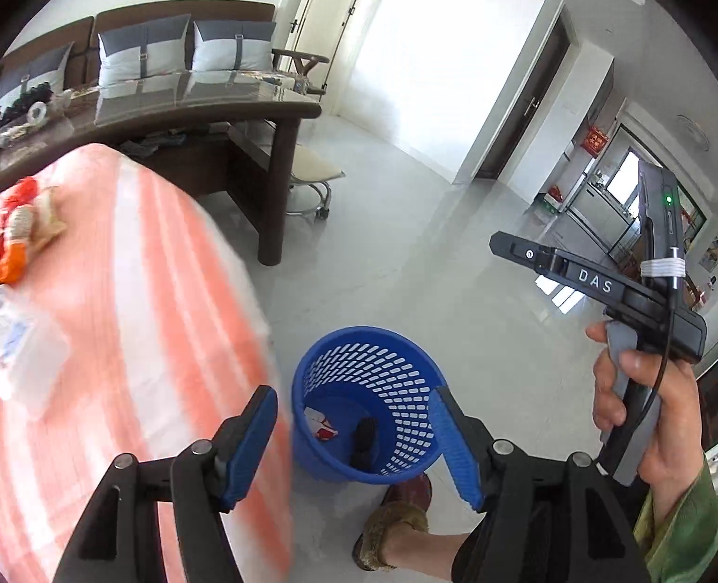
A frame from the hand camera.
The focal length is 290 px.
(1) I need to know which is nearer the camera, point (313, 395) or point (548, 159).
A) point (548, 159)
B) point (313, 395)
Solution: B
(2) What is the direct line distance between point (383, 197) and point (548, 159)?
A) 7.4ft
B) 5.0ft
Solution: A
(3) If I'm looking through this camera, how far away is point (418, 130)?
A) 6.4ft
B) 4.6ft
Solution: A
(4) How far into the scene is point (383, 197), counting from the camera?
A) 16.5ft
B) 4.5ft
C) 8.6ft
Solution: B
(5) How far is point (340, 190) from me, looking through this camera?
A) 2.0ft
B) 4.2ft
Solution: B
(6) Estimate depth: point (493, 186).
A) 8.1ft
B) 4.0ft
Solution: A
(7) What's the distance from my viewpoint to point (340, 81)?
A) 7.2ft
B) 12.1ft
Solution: A
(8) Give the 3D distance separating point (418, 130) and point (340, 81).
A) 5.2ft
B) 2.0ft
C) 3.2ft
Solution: C
